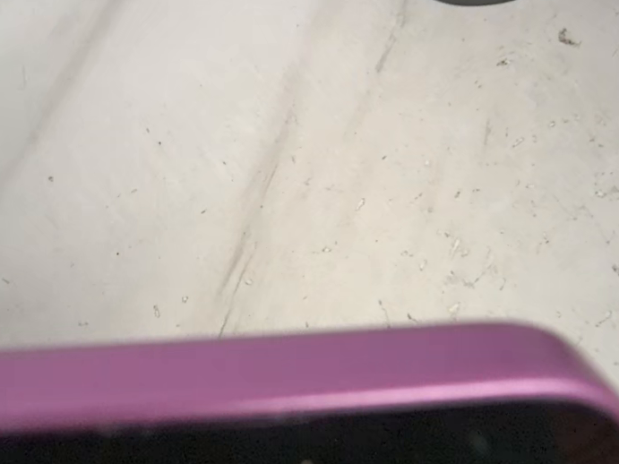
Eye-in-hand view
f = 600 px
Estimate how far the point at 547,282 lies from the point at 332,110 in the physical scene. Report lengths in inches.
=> 4.2
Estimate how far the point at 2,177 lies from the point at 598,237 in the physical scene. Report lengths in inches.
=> 9.4
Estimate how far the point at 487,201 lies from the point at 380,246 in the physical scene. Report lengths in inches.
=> 2.0
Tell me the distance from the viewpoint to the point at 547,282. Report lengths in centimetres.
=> 25.5
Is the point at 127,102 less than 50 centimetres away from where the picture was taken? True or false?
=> true
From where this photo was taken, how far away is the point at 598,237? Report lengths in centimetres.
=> 26.8
